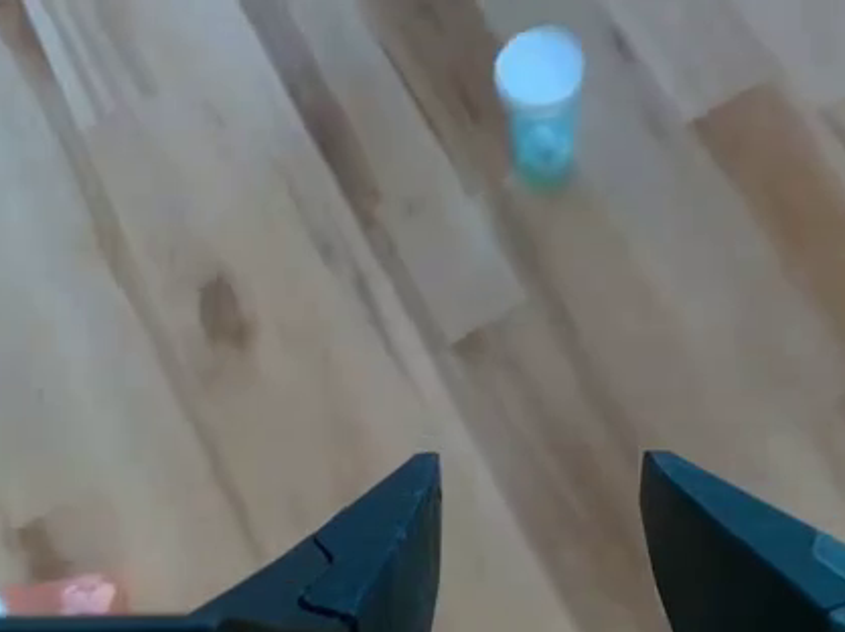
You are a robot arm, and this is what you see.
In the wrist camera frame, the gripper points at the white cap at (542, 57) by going up.
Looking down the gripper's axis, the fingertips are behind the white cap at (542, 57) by 0.127 m.
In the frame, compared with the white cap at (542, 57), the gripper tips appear lower.
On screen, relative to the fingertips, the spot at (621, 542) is lower.
